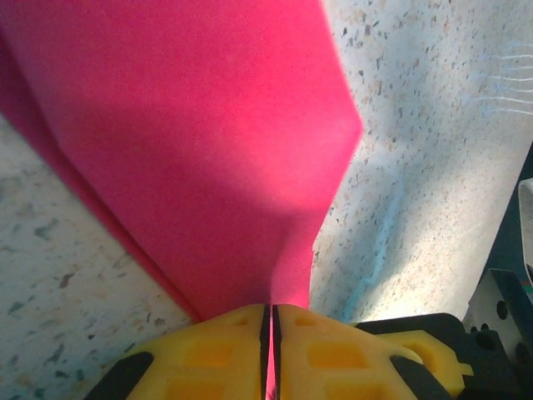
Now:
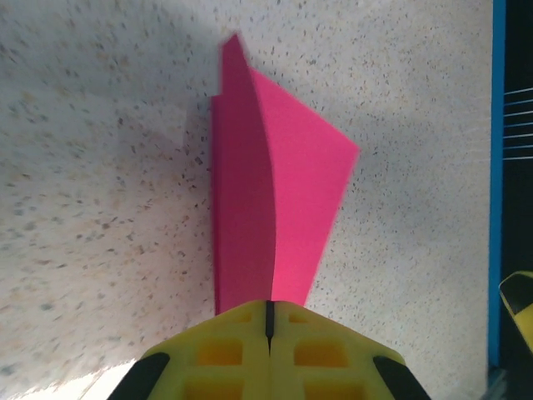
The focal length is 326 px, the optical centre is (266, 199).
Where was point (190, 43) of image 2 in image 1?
out of view
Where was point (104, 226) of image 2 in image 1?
[367, 29]
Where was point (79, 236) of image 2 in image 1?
[345, 30]
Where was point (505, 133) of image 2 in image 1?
out of view
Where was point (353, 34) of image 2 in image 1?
out of view
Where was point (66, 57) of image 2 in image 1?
out of view
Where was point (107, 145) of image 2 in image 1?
out of view
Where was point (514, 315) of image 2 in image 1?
moved
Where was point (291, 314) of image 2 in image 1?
on the gripper
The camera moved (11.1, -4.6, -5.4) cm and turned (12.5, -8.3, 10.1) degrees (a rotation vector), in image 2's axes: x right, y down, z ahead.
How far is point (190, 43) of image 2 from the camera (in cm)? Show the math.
In image 1: out of view, so can't triangulate
Depth ≈ 17.6 cm
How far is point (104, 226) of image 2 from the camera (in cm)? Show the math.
In image 1: (367, 29)
Lens distortion: small
Without the rotation = (367, 29) rotated by (-12.5, 8.3, -10.1) degrees = (385, 88)
Disparity in x = 385 - 104 = 281 px
Pixels from centre = 385 - 266 = 119 px
Depth = (focal length × move right - pixels from centre × move ahead) / disparity = (326 × 11.1 - 119 × (-5.4)) / 281 = (3618.6 - (-642.6)) / 281 = 4261.2 / 281 = 15.2 cm
